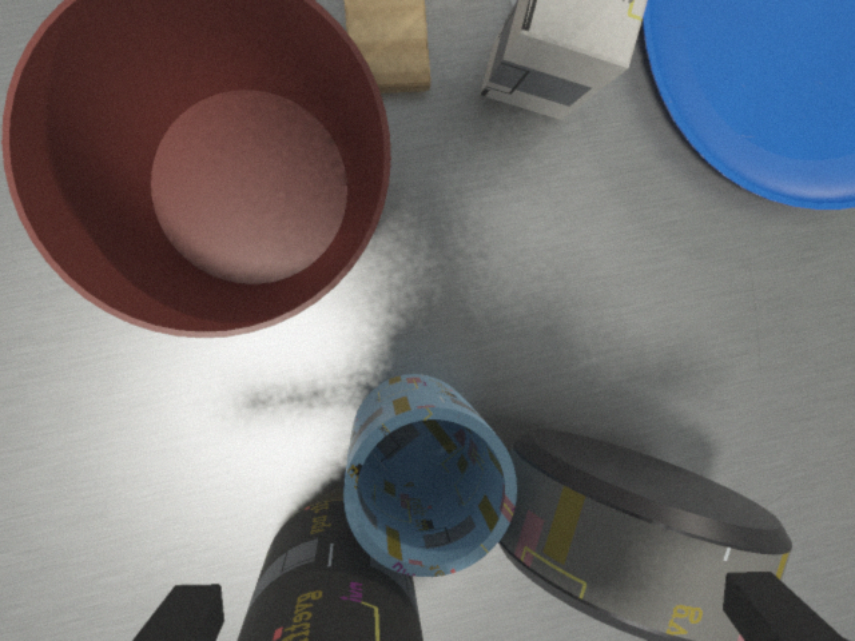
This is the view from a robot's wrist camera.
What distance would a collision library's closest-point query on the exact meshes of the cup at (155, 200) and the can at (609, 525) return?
Around 0.075 m.
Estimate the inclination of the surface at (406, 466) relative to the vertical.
Around 90 degrees.
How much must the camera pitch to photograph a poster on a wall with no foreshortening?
Around 83 degrees.
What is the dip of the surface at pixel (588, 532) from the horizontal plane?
Around 43 degrees.
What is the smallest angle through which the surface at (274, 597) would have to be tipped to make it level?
Around 90 degrees.
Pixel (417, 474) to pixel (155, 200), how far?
Around 0.134 m.
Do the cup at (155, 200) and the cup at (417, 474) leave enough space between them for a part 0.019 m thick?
Yes.
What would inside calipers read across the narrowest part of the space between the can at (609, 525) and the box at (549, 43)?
Around 0.110 m.
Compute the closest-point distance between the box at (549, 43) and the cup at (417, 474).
Around 0.102 m.
